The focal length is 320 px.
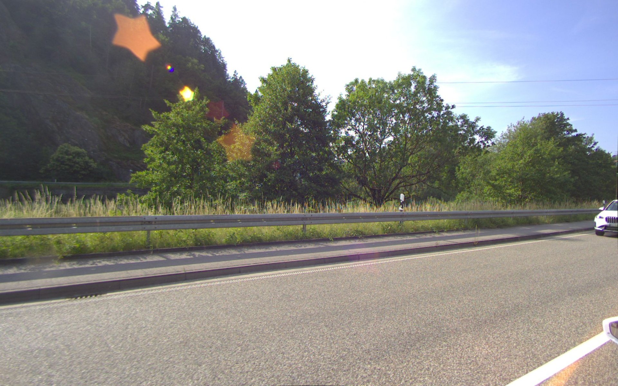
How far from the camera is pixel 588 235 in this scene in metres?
12.9

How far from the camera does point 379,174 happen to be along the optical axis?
29.3 metres

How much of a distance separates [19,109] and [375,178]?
282ft

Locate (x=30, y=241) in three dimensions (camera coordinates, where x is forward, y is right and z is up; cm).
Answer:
(596, -529, -84)

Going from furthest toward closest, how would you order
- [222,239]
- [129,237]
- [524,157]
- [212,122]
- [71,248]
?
[524,157] > [212,122] > [222,239] > [129,237] > [71,248]

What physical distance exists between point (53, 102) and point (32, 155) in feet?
51.3

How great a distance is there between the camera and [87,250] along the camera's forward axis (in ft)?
20.8

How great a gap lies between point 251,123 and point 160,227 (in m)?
14.6

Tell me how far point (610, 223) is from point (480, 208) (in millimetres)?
6102

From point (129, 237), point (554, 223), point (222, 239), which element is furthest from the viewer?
point (554, 223)

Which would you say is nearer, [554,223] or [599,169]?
[554,223]

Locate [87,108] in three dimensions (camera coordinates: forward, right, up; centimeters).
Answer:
(7748, -5476, 2048)

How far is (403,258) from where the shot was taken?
747 cm

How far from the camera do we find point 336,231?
9.60m

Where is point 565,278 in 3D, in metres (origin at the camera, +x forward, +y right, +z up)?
(5.93, 4.76, -1.50)

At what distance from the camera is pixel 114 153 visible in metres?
73.9

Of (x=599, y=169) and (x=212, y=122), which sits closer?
(x=212, y=122)

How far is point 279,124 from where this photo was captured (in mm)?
19894

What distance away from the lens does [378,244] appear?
8691 mm

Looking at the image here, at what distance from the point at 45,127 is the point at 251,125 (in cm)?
7437

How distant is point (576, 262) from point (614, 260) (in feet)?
3.43

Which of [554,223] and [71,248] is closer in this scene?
[71,248]

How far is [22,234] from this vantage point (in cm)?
585
